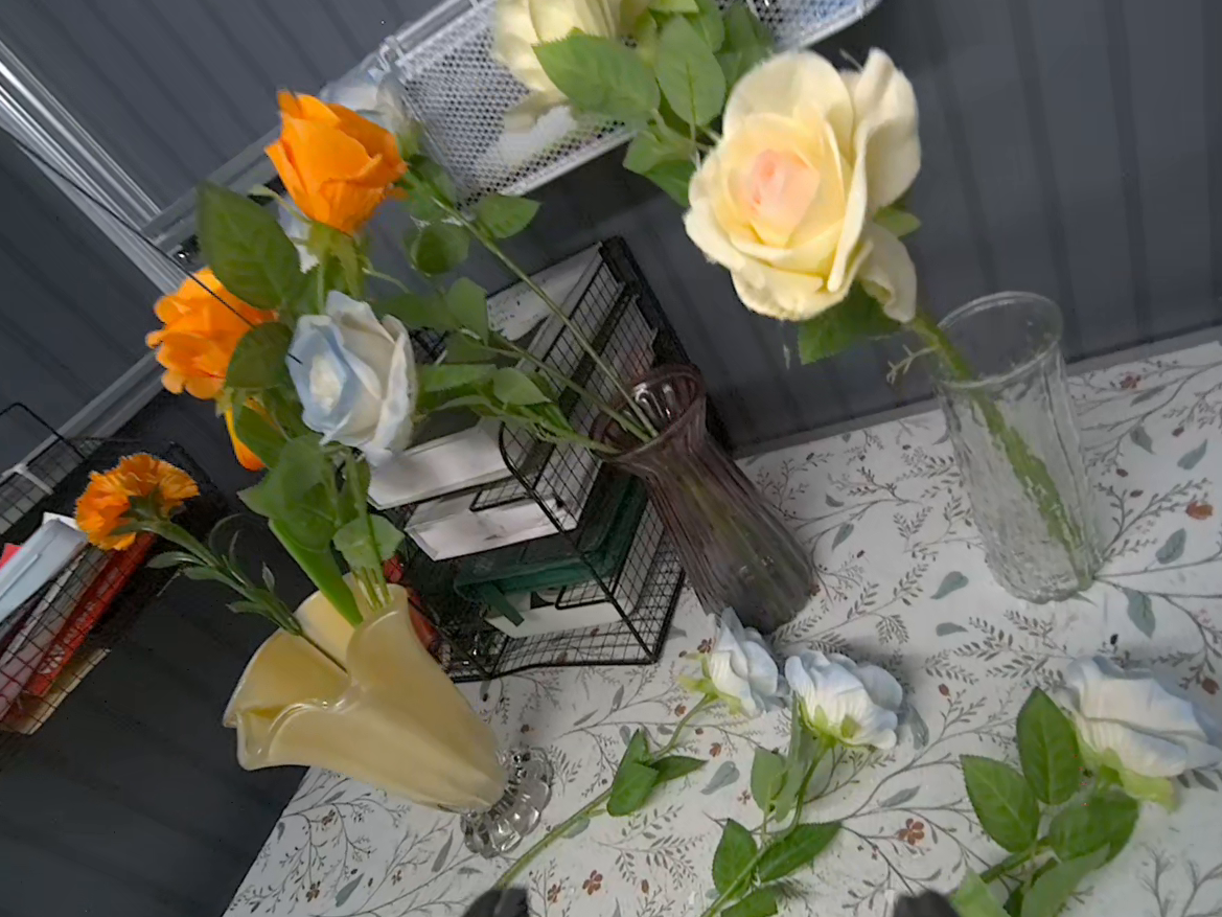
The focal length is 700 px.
Input: What gripper opening do I need for the large bluish-white rose seen at (352, 366)? Reply in plain English.
Output: 7.7 centimetres or so.
Input: distance camera the green flower stem seen at (1029, 466)
Reply in plain English.
Output: About 42.6 centimetres from the camera.
